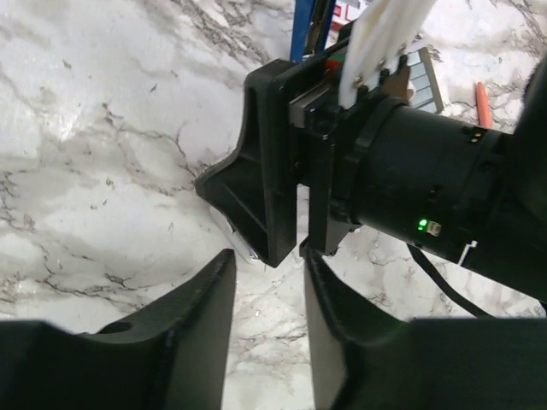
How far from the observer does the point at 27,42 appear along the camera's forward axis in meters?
0.241

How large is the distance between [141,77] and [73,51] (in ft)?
0.145

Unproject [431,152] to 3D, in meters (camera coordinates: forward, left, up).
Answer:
(0.138, -0.060, 0.020)

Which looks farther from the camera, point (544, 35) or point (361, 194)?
point (544, 35)

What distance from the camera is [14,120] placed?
23.9 centimetres

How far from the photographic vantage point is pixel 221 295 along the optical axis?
10.5cm

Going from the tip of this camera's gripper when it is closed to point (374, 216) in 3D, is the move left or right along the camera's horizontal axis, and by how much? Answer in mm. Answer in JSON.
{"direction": "right", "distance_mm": 44}

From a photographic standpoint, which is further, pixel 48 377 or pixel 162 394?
pixel 162 394

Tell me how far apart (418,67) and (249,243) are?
283 mm

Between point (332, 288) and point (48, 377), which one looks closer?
point (48, 377)

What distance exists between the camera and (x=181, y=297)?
9.4 cm

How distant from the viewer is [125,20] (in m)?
0.264

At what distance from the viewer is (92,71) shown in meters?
0.257

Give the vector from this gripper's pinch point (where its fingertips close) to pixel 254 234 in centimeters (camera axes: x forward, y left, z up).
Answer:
(5.5, 0.9, 0.4)

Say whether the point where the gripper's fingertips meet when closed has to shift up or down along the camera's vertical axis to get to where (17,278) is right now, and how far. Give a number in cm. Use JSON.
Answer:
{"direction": "down", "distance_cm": 2.7}

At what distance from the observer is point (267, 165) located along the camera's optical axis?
0.494 ft

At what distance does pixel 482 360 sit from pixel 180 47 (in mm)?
295

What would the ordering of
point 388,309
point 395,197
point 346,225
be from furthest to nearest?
point 388,309, point 346,225, point 395,197

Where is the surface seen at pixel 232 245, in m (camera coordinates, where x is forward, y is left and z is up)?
(0.304, 0.033, -0.033)

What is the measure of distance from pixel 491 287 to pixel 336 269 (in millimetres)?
237

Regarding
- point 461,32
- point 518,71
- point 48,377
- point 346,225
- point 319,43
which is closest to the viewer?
point 48,377

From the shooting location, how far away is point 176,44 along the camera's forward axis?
0.915ft

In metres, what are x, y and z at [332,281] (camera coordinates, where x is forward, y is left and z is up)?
(0.104, -0.017, -0.022)

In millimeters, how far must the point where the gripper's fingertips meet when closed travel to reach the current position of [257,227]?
56

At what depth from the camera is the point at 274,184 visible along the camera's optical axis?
15.5 cm

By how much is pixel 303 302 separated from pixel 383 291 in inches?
3.68

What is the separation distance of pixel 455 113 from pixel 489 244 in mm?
328
